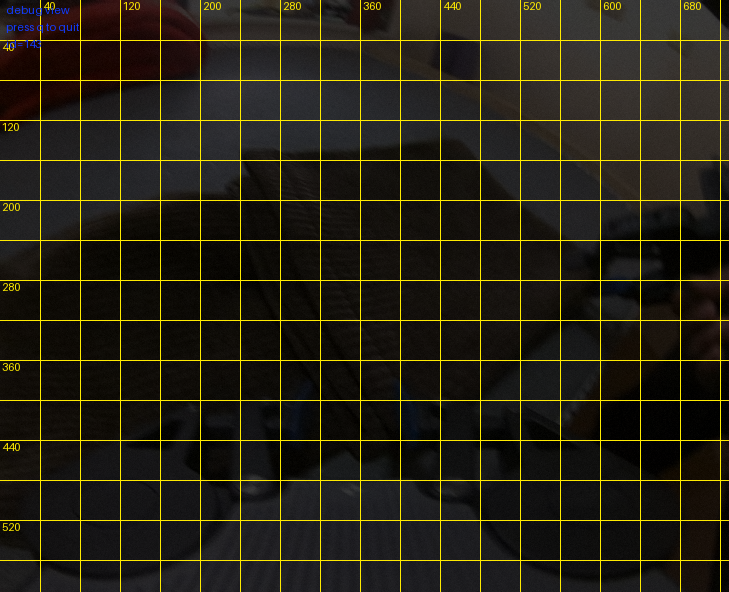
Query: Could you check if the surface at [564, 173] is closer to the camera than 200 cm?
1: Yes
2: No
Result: 1
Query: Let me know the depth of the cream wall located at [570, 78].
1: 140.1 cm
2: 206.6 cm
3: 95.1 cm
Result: 3
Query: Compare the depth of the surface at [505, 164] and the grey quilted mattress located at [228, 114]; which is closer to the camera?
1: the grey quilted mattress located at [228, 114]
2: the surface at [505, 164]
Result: 1
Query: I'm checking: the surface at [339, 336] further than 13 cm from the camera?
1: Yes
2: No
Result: 1
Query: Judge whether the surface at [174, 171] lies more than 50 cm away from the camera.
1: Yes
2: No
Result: 2
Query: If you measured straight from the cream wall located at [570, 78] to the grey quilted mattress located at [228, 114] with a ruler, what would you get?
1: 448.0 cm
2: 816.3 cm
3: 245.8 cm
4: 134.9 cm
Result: 4
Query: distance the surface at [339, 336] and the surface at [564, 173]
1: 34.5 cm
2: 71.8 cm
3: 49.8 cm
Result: 2
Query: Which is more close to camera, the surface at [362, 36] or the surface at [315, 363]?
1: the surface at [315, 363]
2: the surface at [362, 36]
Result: 1
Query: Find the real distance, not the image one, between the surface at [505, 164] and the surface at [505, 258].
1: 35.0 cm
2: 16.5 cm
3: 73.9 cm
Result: 1
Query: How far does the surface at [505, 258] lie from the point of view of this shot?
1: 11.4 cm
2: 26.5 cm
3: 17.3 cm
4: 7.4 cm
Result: 2
